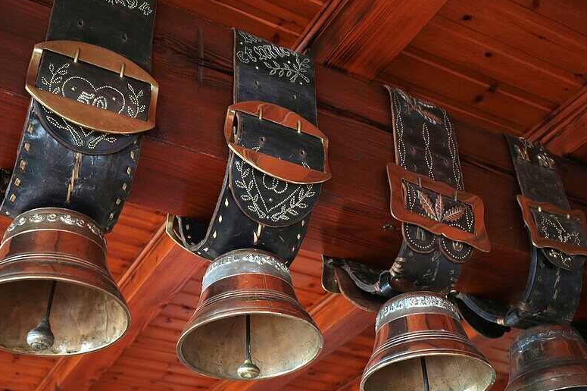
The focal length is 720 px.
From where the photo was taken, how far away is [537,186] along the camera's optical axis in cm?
213

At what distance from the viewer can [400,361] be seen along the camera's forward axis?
1.81 meters

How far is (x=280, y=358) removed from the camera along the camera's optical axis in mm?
1570

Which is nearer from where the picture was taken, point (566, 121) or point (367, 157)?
point (367, 157)

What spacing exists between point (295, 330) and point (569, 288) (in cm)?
83

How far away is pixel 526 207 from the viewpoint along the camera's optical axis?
2015mm

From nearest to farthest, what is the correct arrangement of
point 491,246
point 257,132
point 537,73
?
point 257,132 < point 491,246 < point 537,73

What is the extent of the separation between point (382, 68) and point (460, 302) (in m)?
0.71

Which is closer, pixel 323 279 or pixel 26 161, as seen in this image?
pixel 26 161

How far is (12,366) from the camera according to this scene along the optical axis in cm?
352

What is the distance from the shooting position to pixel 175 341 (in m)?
3.36

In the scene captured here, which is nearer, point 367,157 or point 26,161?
point 26,161

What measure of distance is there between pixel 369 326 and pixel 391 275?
1.38m

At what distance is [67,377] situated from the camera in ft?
10.6

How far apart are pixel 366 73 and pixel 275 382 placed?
1744 mm

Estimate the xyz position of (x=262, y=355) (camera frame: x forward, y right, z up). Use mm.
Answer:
(1591, -69, -354)

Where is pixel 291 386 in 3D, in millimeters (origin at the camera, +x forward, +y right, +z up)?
(3761, -12, -1001)

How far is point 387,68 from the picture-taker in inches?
88.2

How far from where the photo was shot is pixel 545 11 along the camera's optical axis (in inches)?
82.4

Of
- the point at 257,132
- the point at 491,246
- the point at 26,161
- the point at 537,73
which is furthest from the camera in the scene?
the point at 537,73

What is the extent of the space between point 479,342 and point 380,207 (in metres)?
1.62

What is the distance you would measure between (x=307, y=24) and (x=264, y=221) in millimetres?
778

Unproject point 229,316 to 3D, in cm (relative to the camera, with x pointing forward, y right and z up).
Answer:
(154, -14, -26)
